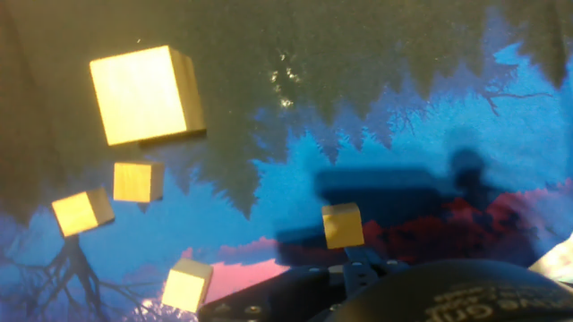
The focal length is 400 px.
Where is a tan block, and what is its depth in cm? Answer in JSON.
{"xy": [341, 215], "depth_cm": 32.3}
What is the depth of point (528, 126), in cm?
34.1
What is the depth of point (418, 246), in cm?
35.3
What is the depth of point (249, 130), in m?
0.35
